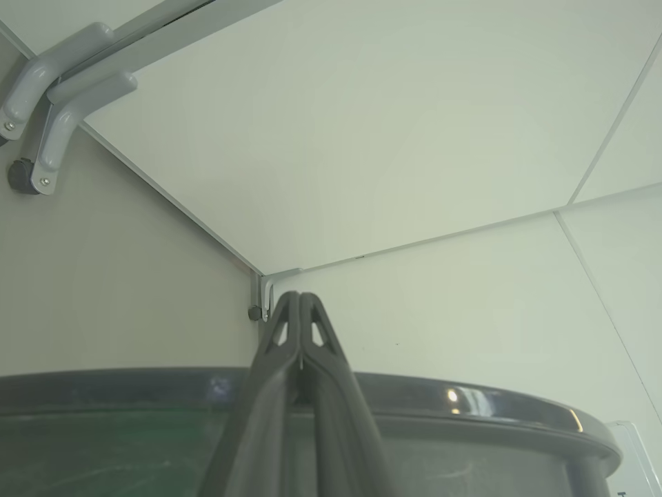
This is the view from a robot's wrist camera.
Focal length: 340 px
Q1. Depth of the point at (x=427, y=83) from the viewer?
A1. About 72.5 cm from the camera.

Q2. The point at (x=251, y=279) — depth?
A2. About 130.1 cm.

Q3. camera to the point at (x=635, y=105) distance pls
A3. The camera is 83.7 cm from the point at (x=635, y=105).

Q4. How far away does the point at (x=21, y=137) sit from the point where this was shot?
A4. It's 49.3 cm away.

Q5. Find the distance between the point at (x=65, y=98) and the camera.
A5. Roughly 57.2 cm from the viewpoint.

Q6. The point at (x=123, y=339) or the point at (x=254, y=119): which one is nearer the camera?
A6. The point at (x=123, y=339) is closer.

